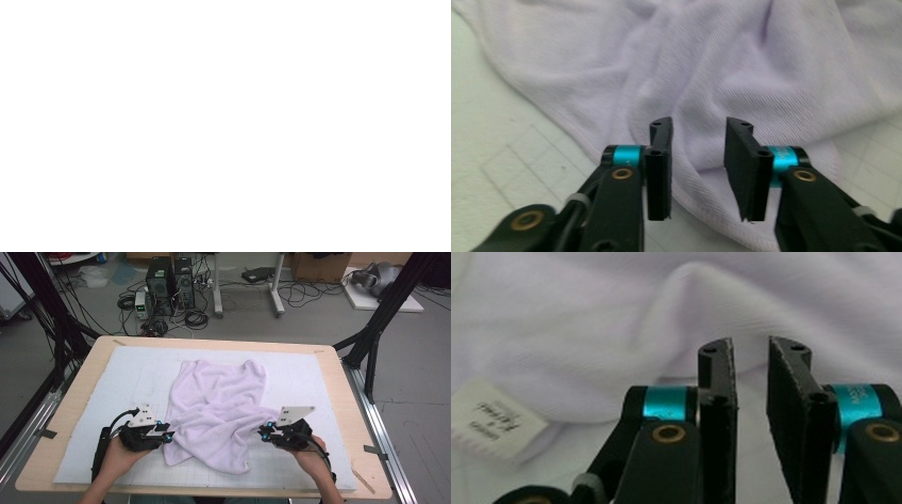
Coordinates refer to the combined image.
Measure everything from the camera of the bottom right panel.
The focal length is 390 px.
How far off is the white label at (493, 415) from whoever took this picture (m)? Maybe 0.160 meters.
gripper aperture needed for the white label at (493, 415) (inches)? About 0.8 inches across.
